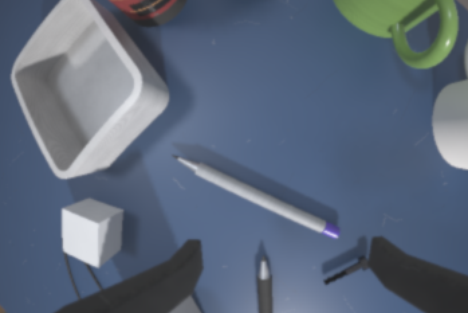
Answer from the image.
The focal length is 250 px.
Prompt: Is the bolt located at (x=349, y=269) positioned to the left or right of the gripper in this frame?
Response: right

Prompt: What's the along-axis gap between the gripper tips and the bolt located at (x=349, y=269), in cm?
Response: 7.2 centimetres

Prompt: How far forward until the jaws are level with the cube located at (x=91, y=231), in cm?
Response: 4.4 centimetres

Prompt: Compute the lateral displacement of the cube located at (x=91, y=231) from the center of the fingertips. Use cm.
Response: left 12.5 centimetres

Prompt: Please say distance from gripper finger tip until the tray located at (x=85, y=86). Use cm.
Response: 19.2 centimetres

